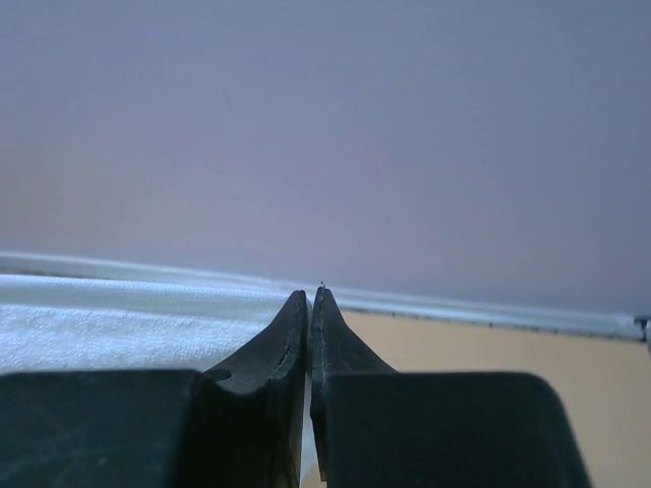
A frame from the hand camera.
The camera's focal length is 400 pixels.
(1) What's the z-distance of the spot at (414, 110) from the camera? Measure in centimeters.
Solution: 33.6
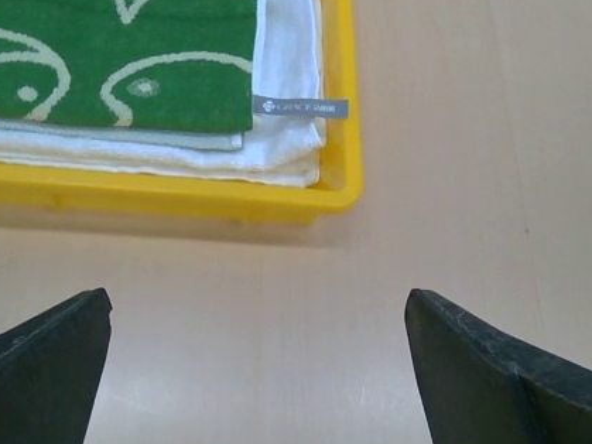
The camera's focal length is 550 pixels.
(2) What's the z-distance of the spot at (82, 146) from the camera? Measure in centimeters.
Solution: 34.9
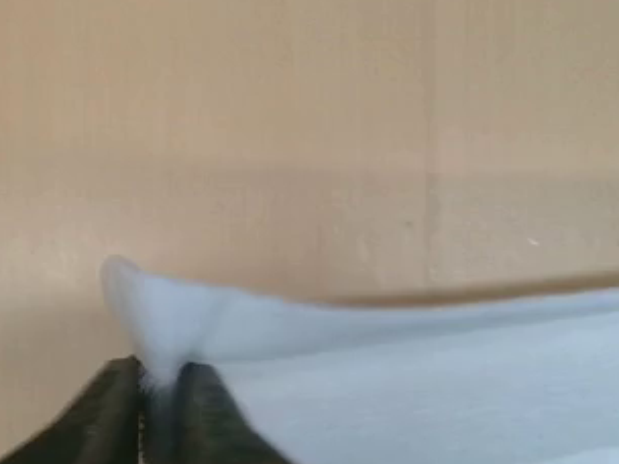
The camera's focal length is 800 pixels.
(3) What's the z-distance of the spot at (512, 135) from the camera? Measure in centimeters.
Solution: 27.0
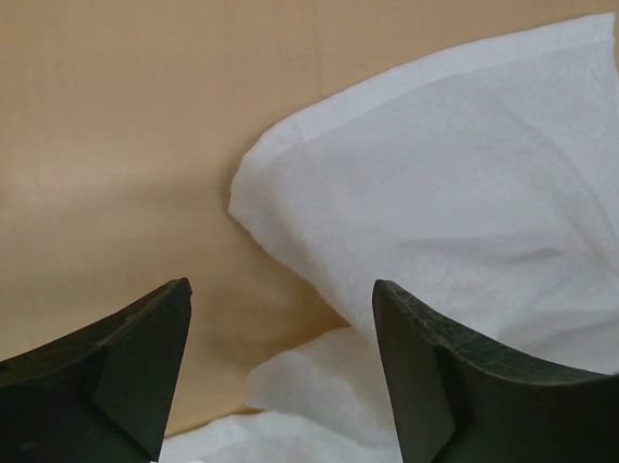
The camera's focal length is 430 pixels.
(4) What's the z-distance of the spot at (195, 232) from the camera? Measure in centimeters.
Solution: 21.7
